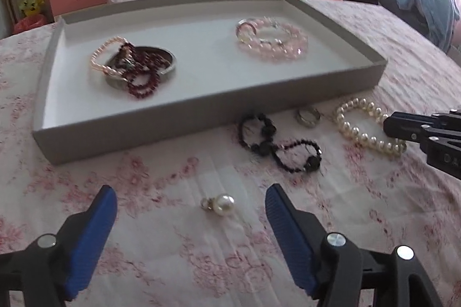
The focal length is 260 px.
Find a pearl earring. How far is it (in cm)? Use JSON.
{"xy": [222, 204], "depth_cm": 13.7}
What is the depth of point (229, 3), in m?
0.33
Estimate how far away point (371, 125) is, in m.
0.19
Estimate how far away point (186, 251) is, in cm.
12.6
